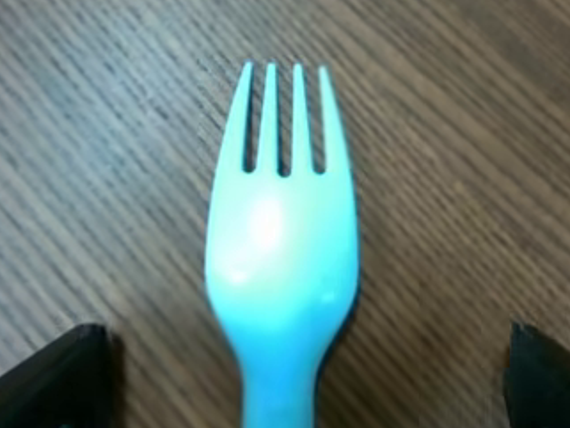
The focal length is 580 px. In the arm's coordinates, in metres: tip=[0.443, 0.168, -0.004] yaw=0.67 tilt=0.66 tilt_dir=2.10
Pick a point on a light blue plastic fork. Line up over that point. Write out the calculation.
Light blue plastic fork: pixel (281, 240)
Where the gripper would land: (305, 351)
Gap right in the picture ≈ -0.004 m
Gap up in the picture ≈ 0.019 m
Picture right, in the arm's axes = (cos(yaw), sin(yaw)) = (cos(0.67), sin(0.67)) = (0.784, 0.621)
Picture up, in the arm's axes = (-sin(yaw), cos(yaw)) = (-0.621, 0.784)
Move = gap right × picture right + gap up × picture up = -0.004 × (0.784, 0.621) + 0.019 × (-0.621, 0.784) = (-0.015, 0.012) m
New position = tip + move = (0.443, 0.168) + (-0.015, 0.012) = (0.428, 0.180) m
Distance to move = √((-0.015)² + 0.012²) = 0.019 m
Lined up to begin with (within 0.02 m)? 0.019 < 0.02, so yes
